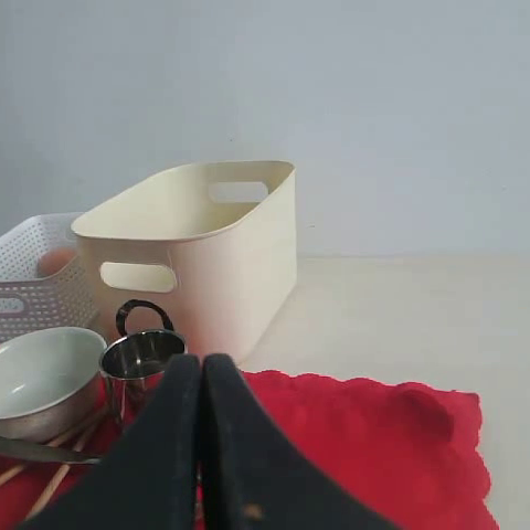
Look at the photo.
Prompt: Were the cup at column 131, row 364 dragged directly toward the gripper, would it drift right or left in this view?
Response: right

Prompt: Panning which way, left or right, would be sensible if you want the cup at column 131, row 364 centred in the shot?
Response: left

